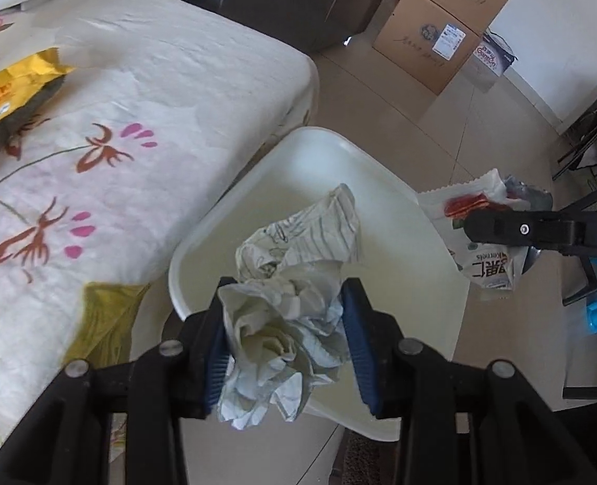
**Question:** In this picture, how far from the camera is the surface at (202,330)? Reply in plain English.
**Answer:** The surface at (202,330) sits about 90 millimetres away.

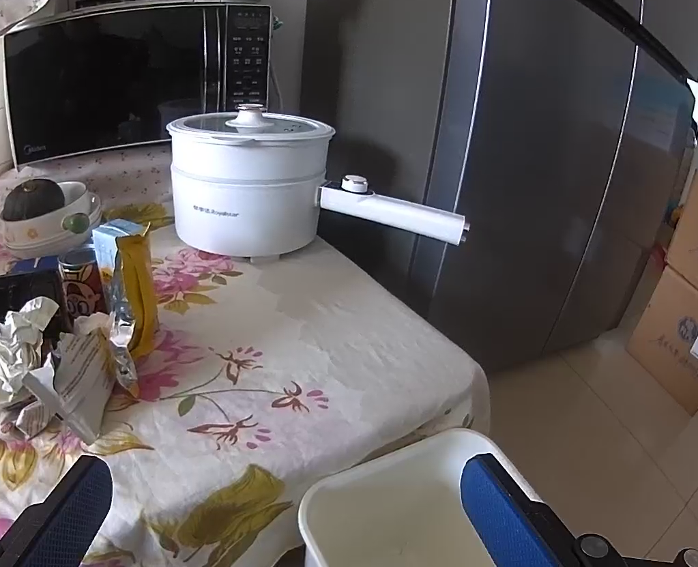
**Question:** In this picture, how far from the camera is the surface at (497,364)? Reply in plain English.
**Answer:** The surface at (497,364) sits about 843 millimetres away.

